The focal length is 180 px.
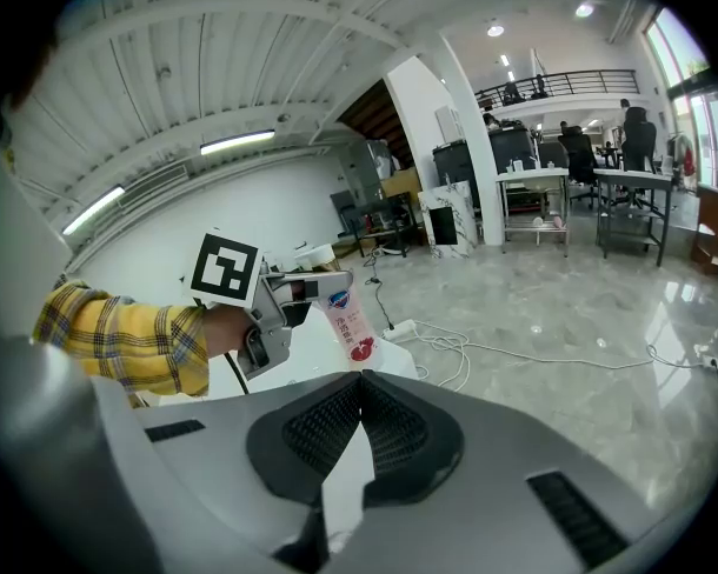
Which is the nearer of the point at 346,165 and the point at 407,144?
the point at 407,144

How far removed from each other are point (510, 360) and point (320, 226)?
4.40 m

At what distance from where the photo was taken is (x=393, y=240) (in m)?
2.87

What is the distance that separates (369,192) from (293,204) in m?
1.88

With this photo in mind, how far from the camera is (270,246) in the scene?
3657 millimetres

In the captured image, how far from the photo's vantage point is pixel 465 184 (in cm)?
157.1

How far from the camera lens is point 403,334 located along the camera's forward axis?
1.13 meters

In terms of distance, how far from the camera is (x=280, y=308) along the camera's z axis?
167 millimetres

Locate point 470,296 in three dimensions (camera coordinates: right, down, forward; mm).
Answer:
(838, 78, 1210)

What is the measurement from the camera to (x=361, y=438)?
25.8 centimetres

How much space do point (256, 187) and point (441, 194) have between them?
146.90 inches

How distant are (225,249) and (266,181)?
4.43 meters

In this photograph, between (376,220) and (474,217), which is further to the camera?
(376,220)

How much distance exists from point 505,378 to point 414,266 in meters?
1.55

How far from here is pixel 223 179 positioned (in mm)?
2822

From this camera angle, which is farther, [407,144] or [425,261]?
[407,144]

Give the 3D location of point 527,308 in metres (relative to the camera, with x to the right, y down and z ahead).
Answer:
(1.075, 0.144, 0.871)

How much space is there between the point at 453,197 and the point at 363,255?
5.851 feet

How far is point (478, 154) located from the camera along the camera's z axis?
141.1cm

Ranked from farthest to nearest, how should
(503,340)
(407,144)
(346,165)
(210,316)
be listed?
(346,165) → (407,144) → (503,340) → (210,316)

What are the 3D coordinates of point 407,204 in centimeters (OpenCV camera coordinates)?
(67.6, -115.5, 228.5)

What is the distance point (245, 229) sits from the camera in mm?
3313

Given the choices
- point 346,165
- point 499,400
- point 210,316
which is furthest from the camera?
point 346,165
